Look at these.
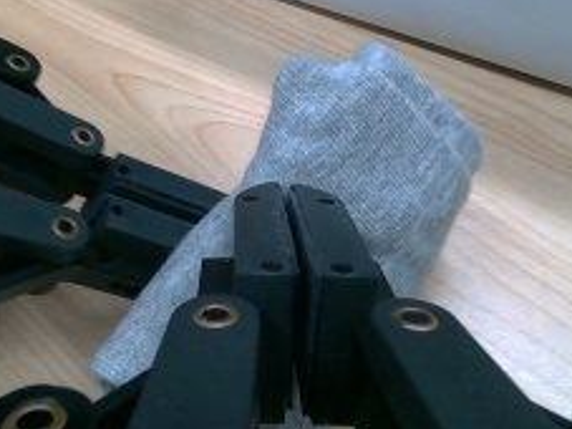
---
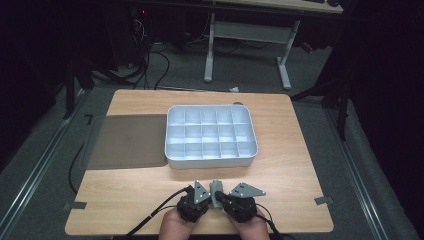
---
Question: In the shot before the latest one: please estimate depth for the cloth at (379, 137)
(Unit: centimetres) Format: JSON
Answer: {"result_cm": 9.3}

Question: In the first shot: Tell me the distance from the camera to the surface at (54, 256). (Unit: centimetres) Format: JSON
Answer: {"result_cm": 10.5}

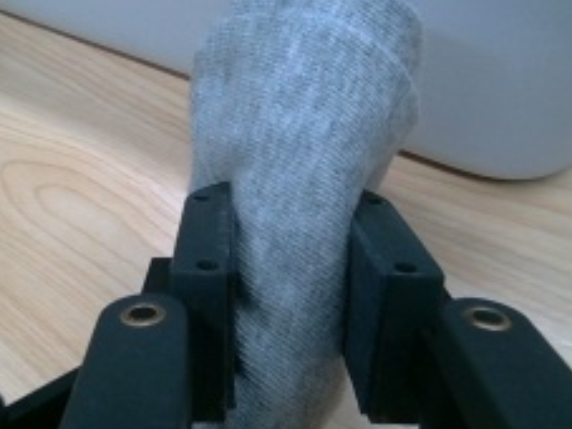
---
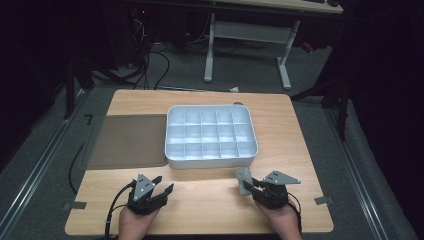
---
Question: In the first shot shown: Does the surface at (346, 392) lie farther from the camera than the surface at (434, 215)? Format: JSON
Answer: {"result": false}

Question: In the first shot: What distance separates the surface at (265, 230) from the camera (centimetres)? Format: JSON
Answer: {"result_cm": 8.2}

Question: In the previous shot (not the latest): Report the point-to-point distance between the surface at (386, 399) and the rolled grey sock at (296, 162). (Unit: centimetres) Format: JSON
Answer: {"result_cm": 3.6}

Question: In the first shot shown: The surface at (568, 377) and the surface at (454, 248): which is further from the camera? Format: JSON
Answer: {"result": "surface at (454, 248)"}

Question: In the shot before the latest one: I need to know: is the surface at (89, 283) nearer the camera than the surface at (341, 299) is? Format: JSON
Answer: {"result": false}

